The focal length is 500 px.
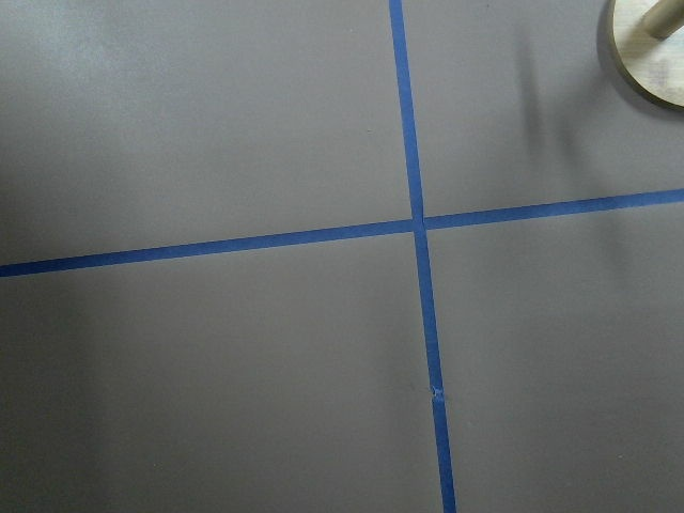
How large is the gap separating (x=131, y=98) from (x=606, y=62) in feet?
1.226

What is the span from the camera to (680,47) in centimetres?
36.3

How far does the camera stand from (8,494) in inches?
16.43

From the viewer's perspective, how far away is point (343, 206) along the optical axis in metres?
0.393

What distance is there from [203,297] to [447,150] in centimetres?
22.6

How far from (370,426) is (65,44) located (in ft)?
1.314

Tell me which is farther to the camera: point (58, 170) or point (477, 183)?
point (58, 170)

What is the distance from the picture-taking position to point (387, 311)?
1.282ft

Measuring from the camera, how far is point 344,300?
393 millimetres

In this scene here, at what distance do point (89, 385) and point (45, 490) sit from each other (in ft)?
0.321

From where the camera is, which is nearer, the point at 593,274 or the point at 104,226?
the point at 593,274

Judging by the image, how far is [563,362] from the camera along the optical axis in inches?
14.96

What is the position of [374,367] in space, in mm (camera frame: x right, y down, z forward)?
(25, 85, 392)

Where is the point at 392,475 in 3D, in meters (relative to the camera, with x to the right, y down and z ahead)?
(0.040, 0.170, 0.391)

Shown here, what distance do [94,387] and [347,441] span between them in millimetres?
213

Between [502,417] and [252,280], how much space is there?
0.731 feet

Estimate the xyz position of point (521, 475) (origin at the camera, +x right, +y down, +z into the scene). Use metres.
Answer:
(0.138, 0.167, 0.383)

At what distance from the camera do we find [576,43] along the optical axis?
14.83 inches

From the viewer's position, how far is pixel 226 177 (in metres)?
0.400

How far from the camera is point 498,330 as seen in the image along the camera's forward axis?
0.384 m

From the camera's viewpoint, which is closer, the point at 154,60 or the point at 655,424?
the point at 655,424
